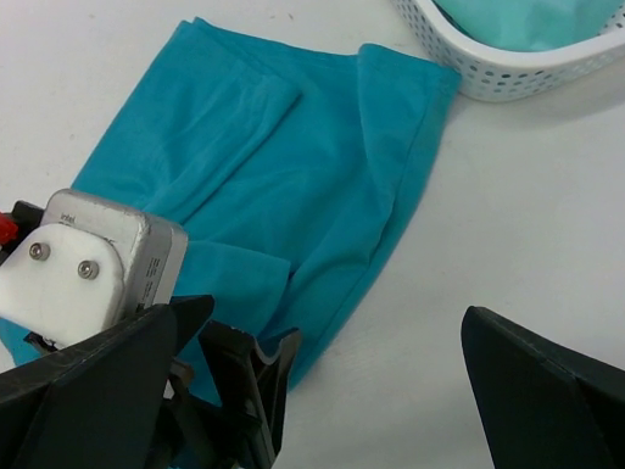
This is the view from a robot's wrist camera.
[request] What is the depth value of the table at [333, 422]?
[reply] 33.4 cm
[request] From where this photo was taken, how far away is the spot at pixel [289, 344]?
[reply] 26.6 cm
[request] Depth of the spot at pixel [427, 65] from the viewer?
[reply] 37.5 cm
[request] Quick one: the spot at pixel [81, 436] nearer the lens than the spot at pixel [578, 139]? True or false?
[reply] true
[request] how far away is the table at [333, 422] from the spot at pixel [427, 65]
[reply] 27.8 cm
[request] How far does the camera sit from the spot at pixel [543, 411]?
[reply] 9.1 cm
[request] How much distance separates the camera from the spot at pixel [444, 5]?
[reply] 33.6 cm
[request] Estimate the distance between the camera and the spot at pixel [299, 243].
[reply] 36.3 cm
